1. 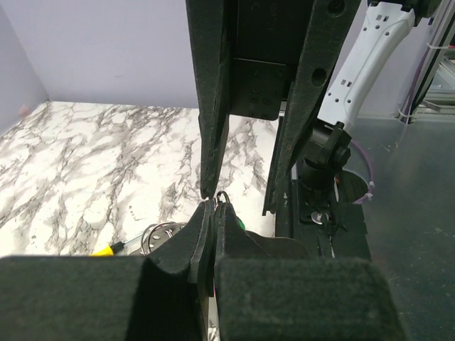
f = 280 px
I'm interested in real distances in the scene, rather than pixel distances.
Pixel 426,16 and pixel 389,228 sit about 13.2 inches from each other.
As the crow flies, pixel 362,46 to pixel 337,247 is 12.5 inches.
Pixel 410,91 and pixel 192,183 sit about 22.8 inches from each other.
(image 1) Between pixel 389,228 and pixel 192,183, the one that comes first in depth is pixel 389,228.
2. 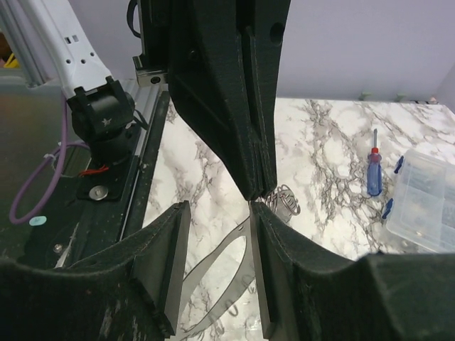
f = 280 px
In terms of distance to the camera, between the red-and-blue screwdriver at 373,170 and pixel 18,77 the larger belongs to pixel 18,77.
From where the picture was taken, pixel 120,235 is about 16.2 inches away.
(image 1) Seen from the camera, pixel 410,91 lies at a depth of 26.8 inches.
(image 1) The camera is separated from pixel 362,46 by 16.6 inches.
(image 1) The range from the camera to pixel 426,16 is 15.7 inches.
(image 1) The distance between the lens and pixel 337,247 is 17.9 inches.
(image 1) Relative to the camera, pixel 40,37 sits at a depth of 29.4 inches.
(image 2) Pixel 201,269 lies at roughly 14.8 inches from the camera.
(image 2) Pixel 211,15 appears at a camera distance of 4.3 inches.
